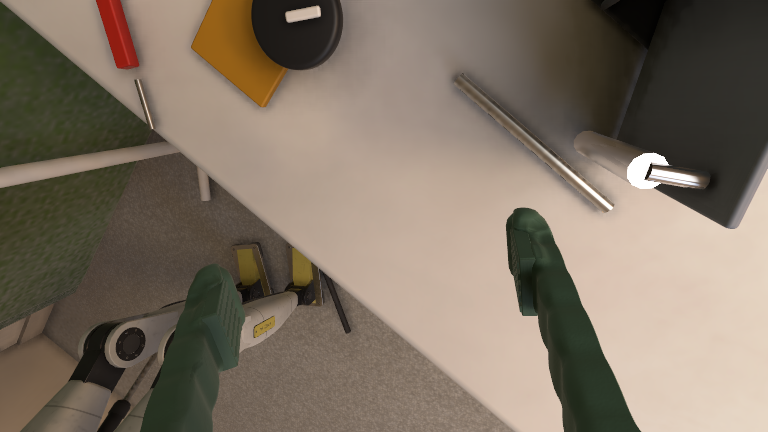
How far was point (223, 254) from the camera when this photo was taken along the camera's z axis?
1.299 m

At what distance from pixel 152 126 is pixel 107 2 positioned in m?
0.105

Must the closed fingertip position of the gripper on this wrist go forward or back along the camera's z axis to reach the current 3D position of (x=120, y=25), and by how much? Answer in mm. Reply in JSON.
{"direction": "forward", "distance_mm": 150}

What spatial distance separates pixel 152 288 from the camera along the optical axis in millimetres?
1429

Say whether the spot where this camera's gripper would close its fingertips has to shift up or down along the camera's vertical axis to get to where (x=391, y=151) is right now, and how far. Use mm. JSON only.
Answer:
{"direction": "up", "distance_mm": 78}

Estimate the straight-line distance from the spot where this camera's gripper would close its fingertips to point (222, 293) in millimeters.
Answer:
65

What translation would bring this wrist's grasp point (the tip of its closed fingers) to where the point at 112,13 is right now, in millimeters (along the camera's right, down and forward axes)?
(-227, -197, 146)

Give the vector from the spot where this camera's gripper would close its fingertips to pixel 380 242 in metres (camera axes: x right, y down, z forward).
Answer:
(0.003, 0.001, 0.167)

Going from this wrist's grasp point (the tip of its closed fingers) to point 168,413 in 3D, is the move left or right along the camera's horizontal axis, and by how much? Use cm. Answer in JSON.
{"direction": "left", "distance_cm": 5.0}

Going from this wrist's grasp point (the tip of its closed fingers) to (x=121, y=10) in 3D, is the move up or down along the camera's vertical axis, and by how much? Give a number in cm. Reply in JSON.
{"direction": "up", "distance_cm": 20.4}

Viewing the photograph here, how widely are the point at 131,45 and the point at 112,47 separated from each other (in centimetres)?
1.5

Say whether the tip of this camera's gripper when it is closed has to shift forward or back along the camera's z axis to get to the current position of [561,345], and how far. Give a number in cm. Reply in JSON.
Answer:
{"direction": "back", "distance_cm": 7.9}

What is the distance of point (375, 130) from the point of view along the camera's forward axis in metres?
0.311

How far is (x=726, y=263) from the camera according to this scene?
28.0 cm

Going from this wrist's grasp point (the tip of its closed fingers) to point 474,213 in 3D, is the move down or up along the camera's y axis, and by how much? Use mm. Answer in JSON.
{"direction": "up", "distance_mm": 26}

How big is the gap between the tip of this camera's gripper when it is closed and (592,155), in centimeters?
14.4

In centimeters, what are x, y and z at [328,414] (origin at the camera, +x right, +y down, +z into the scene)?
(-21.0, 75.2, 141.6)

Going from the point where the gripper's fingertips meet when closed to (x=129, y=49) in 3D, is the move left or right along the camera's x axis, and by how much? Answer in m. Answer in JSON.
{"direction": "left", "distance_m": 0.220}

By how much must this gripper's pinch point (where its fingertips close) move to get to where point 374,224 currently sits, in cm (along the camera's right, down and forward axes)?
(-0.3, -1.6, 16.3)
